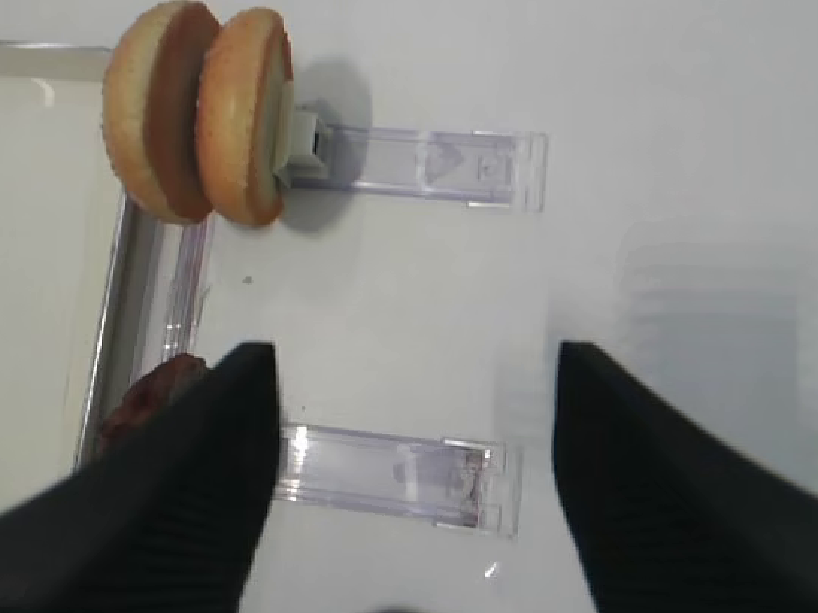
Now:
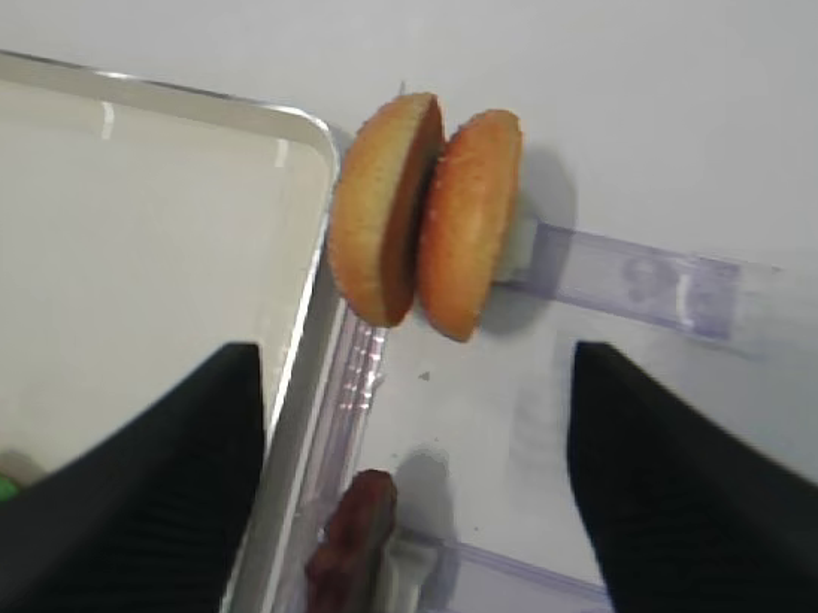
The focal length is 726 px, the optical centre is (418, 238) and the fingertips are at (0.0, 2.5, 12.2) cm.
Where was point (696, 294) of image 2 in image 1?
[478, 168]
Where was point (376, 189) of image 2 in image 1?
[130, 79]
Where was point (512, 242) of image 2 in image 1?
[285, 128]
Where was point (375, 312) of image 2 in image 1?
[159, 203]
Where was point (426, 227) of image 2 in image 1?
[195, 117]
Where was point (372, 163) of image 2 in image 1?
[126, 57]
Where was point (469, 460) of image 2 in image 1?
[294, 348]
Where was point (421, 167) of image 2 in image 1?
[189, 66]
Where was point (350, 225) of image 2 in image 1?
[114, 117]
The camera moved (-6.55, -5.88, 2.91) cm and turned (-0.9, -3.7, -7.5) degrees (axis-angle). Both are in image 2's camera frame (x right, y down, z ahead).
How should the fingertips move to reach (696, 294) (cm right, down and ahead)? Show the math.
Same point in image 1: (478, 168)
Lens distortion: small
Without the rotation = (478, 168) rotated by (0.9, 3.7, 7.5) degrees = (535, 168)
Disparity in x = 535 − 696 = -161 px
Pixels from centre = 535 − 418 = 117 px
Depth = (focal length × move right − pixels from centre × move ahead) / disparity = (726 × (-6.55) − 117 × 2.91) / (-161) = (-4755.3 − 340.47) / (-161) = -5095.77 / (-161) = 31.7 cm
Right of the camera = (x − centre x) × depth / focal length = (696 − 418) × 31.7 / 726 = 12.1 cm
Down from the camera = (y − centre y) × depth / focal length = (294 − 238) × 31.7 / 726 = 2.4 cm
Offset = (right, down, depth) − fingertips = (12.1, 2.4, 31.7) − (0.0, 2.5, 12.2) = (12.1, -0.1, 19.5) cm
Is that point where the fingertips would close? no
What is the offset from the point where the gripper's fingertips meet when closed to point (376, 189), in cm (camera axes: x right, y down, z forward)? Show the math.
Same point in image 1: (130, 79)
Lens distortion: small
Without the rotation = (130, 79) rotated by (0.9, 3.7, 7.5) degrees = (205, 38)
Disparity in x = 205 − 376 = -171 px
Pixels from centre = 205 − 418 = -213 px
Depth = (focal length × move right − pixels from centre × move ahead) / disparity = (726 × (-6.55) − (-213) × 2.91) / (-171) = (-4755.3 − (-619.83)) / (-171) = -4135.47 / (-171) = 24.2 cm
Right of the camera = (x − centre x) × depth / focal length = (376 − 418) × 24.2 / 726 = -1.4 cm
Down from the camera = (y − centre y) × depth / focal length = (189 − 238) × 24.2 / 726 = -1.6 cm
Offset = (right, down, depth) − fingertips = (-1.4, -1.6, 24.2) − (0.0, 2.5, 12.2) = (-1.4, -4.1, 12.0) cm
Is that point where the fingertips would close? no
